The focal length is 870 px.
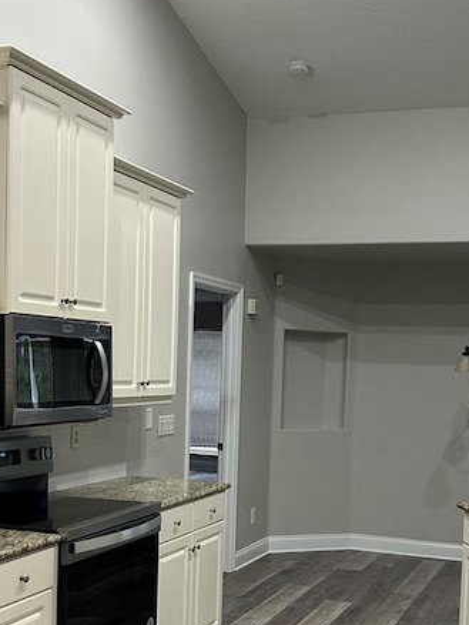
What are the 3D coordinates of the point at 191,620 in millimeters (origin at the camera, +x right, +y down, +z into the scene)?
(-212, 1496, 4084)

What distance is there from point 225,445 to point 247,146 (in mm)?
2171

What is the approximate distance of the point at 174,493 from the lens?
4.15 m

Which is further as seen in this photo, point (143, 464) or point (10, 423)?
point (143, 464)

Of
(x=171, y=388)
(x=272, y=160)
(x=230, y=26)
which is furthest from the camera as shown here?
(x=272, y=160)

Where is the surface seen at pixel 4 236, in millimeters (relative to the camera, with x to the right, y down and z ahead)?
(-811, -261, 3170)

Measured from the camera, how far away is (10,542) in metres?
2.84

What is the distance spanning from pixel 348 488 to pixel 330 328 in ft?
4.47

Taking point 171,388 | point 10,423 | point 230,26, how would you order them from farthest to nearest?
point 230,26 → point 171,388 → point 10,423

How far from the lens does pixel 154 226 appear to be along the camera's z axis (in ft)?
14.6

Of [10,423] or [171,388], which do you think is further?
[171,388]

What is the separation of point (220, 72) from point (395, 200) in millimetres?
1435

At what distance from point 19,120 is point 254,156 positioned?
3401 mm

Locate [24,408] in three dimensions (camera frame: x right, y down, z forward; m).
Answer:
(-0.77, 0.36, 3.20)

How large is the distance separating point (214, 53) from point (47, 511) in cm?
340

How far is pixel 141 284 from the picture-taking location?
4.31 m

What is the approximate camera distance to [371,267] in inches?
285

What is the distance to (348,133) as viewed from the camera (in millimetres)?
6183

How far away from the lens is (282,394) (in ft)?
23.2

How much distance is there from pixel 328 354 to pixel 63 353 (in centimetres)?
406

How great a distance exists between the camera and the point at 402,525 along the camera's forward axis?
276 inches

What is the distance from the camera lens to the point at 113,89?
4623 millimetres

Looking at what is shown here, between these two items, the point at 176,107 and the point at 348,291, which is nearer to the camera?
the point at 176,107
